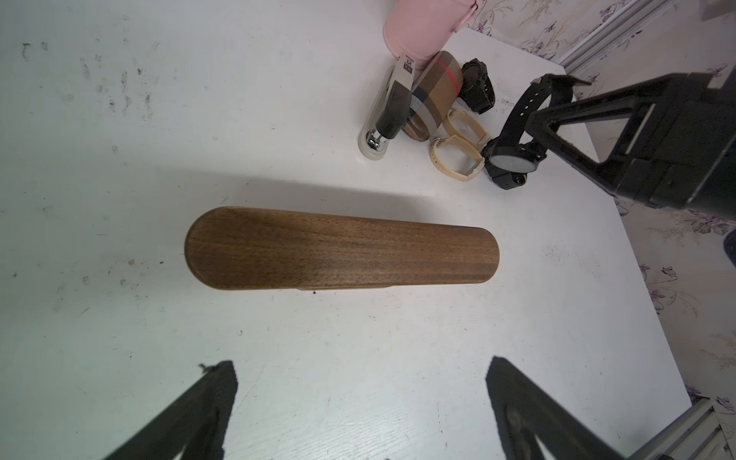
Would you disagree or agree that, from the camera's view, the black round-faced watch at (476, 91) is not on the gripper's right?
disagree
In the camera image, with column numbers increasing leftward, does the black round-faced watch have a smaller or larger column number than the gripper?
smaller
